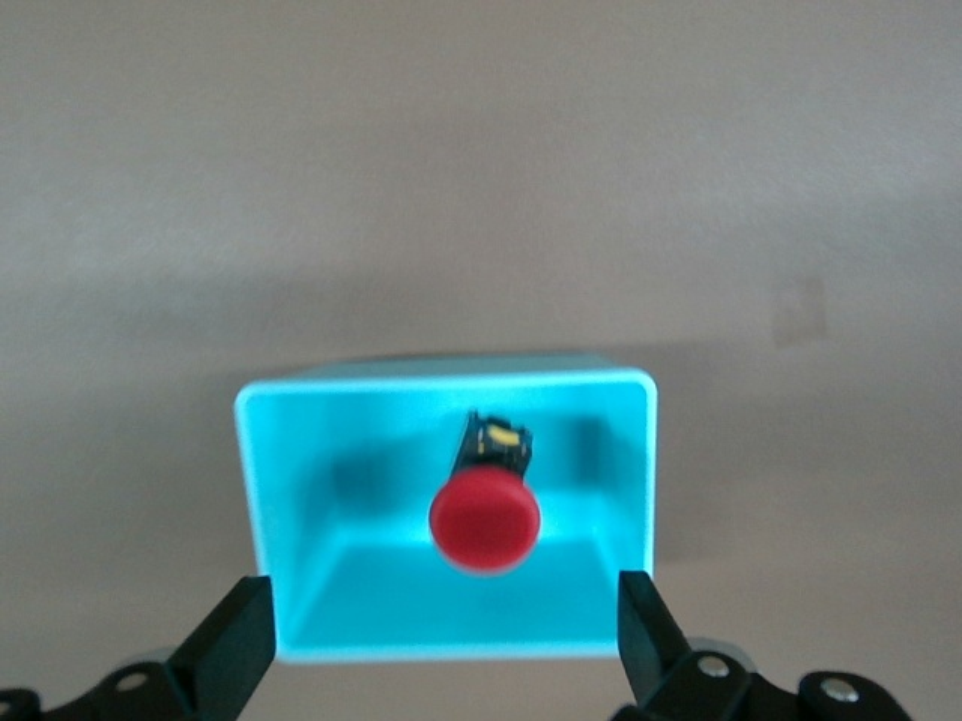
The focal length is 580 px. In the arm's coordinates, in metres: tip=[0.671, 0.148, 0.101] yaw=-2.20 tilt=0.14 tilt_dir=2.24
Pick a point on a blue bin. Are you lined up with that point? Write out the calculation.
Blue bin: pixel (266, 496)
Where the gripper would land: (459, 523)
Gap right in the picture ≈ -0.074 m
Gap up in the picture ≈ 0.003 m
Picture right, in the arm's axes = (cos(yaw), sin(yaw)) = (cos(-2.20), sin(-2.20)) = (-0.589, -0.808)
Picture up, in the arm's axes = (-sin(yaw), cos(yaw)) = (0.808, -0.589)
Move = gap right × picture right + gap up × picture up = -0.074 × (-0.589, -0.808) + 0.003 × (0.808, -0.589) = (0.046, 0.058) m
Goal = tip + move = (0.671, 0.148) + (0.046, 0.058) = (0.717, 0.206) m
Distance to move = √(0.046² + 0.058²) = 0.074 m
Lined up (within 0.02 m)? 0.074 ≥ 0.02, so no
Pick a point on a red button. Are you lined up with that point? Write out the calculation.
Red button: pixel (483, 523)
Where the gripper would land: (459, 523)
Gap right in the picture ≈ 0.008 m
Gap up in the picture ≈ -0.001 m
Picture right, in the arm's axes = (cos(yaw), sin(yaw)) = (cos(-2.20), sin(-2.20)) = (-0.589, -0.808)
Picture up, in the arm's axes = (-sin(yaw), cos(yaw)) = (0.808, -0.589)
Move = gap right × picture right + gap up × picture up = 0.008 × (-0.589, -0.808) + (-0.001) × (0.808, -0.589) = (-0.006, -0.006) m
Goal = tip + move = (0.671, 0.148) + (-0.006, -0.006) = (0.665, 0.142) m
Distance to move = √((-0.006)² + (-0.006)²) = 0.008 m
Lined up (within 0.02 m)? 0.008 < 0.02, so yes
